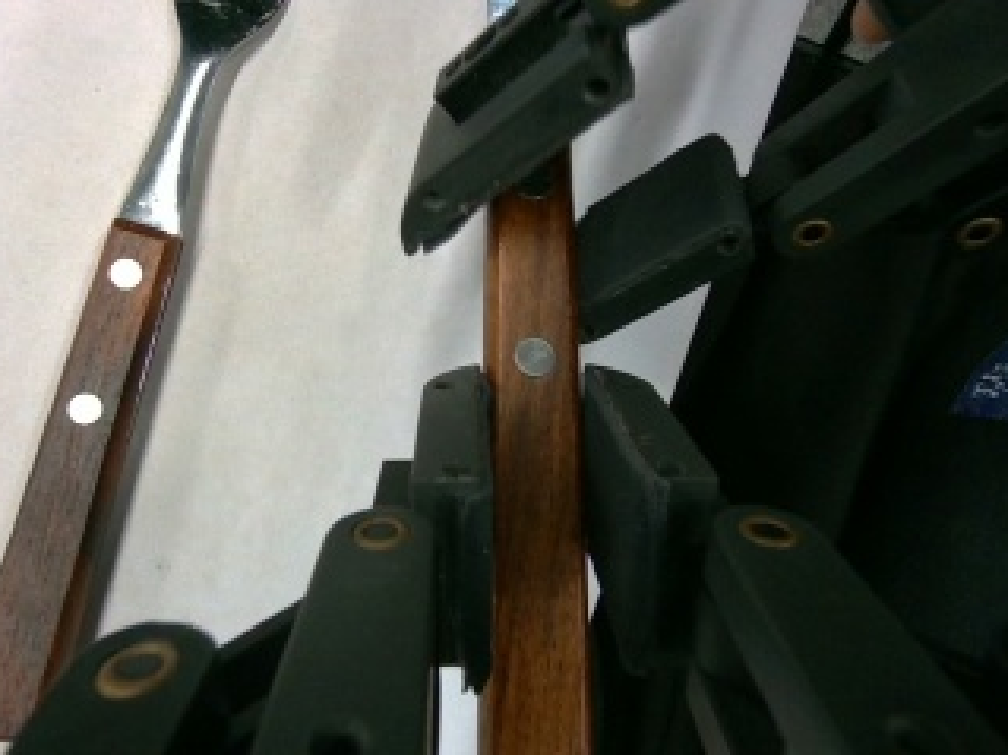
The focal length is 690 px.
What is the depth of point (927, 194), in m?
0.095
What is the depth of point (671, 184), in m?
0.112
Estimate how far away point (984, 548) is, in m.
0.188
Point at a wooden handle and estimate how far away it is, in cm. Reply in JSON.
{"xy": [42, 589], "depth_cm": 12.4}
